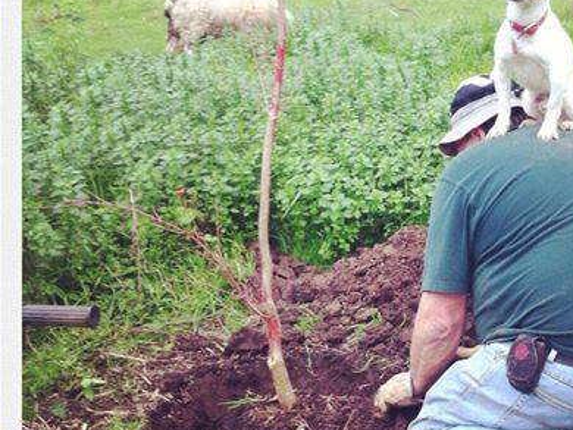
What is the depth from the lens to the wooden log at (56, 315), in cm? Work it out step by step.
Opposite edges: (22, 315), (99, 317)
Real size across the line of sight ~ 25.0 cm
Size in pixels = sqrt((99 - 22)**2 + (317 - 315)**2) = 77 px
Focal length ~ 1190 px
Depth = focal length * real size / size in pixels = 1190 * 25.0 / 77 = 386.4 cm
